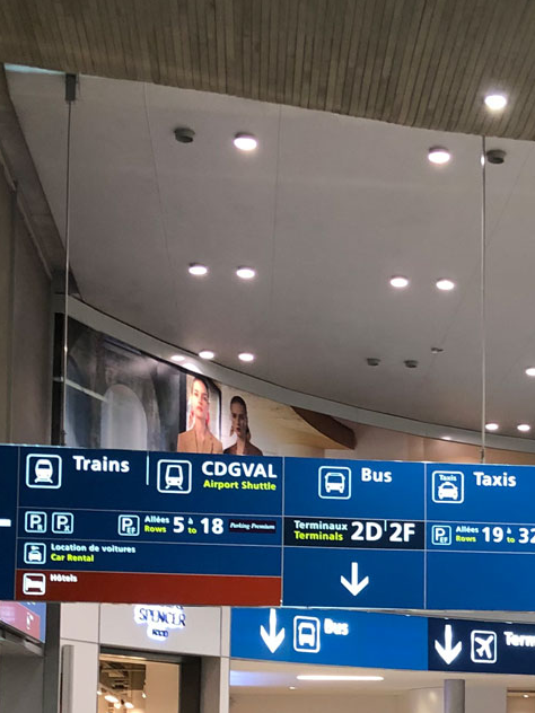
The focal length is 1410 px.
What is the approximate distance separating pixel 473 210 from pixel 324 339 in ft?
15.1

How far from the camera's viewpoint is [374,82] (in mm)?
7894

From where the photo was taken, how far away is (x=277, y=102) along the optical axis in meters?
8.21

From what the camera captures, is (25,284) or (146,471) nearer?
(146,471)

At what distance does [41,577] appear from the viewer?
8.87 m

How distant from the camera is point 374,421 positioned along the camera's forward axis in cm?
2053

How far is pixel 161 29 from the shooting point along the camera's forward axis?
7.50 meters

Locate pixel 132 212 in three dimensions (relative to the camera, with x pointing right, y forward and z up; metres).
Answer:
(-1.16, 12.26, 1.24)

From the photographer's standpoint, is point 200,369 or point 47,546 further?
point 200,369

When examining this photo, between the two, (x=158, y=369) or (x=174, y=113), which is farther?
(x=158, y=369)

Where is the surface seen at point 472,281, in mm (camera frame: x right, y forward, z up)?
(2023, 13859, 741)

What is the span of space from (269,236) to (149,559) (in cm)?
447

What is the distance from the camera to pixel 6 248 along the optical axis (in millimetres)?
11351

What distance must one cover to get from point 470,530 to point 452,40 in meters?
3.54

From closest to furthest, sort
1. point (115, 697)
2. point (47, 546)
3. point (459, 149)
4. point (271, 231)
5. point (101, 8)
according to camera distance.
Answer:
point (101, 8) → point (47, 546) → point (459, 149) → point (271, 231) → point (115, 697)

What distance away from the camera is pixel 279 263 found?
13.5m

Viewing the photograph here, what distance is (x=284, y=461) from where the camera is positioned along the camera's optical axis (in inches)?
372

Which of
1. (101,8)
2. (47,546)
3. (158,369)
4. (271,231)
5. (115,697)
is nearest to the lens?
(101,8)

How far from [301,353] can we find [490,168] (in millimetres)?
6268

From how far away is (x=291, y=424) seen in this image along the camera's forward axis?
1917cm

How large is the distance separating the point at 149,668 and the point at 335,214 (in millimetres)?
8927

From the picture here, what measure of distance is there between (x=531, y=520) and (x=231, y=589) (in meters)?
2.08

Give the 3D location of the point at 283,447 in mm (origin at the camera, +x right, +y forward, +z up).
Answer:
(220, 18908, -1224)
